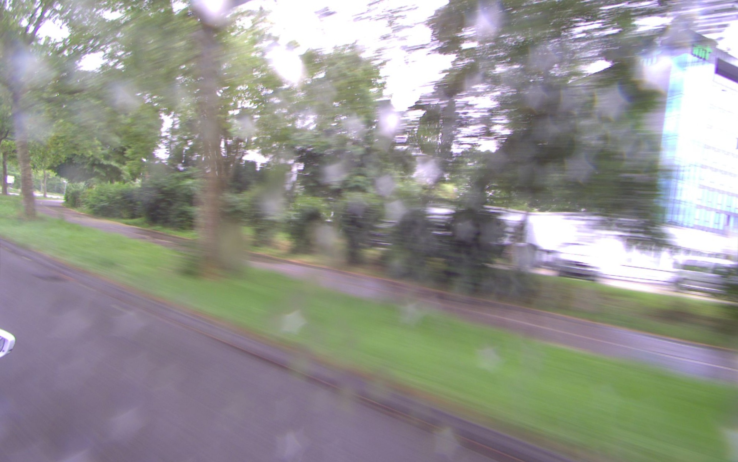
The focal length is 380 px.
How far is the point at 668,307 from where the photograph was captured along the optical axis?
1028 cm

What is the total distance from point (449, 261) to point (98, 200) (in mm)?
29028

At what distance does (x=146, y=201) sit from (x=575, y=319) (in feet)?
79.4

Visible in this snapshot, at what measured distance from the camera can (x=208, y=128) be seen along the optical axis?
815 cm

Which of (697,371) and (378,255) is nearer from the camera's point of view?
(697,371)

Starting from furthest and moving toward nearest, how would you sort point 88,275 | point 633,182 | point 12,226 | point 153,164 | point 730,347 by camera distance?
point 153,164 → point 12,226 → point 633,182 → point 730,347 → point 88,275

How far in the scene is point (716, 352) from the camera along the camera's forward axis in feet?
26.4

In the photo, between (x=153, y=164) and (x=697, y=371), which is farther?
(x=153, y=164)

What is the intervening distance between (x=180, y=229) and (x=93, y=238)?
987cm

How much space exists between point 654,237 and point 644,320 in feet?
6.76

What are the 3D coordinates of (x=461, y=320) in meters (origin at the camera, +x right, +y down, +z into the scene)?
(1.75, 1.47, 7.29)

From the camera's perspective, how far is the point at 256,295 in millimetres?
7039

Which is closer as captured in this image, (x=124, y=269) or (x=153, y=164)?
(x=124, y=269)

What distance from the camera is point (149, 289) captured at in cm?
659

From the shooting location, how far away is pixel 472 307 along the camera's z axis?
1002cm

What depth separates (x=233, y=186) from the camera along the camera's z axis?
27541 mm

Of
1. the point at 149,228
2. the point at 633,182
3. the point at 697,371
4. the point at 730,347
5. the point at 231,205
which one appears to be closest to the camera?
the point at 697,371

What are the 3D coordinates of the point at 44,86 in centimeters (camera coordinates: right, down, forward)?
(-1261, -578, 1468)

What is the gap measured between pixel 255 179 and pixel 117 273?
21.5m

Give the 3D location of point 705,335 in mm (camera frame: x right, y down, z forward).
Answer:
(7634, 2061, 8645)

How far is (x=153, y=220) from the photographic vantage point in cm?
2495

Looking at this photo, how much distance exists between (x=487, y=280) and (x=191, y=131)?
1038 inches

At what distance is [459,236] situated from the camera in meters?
12.0
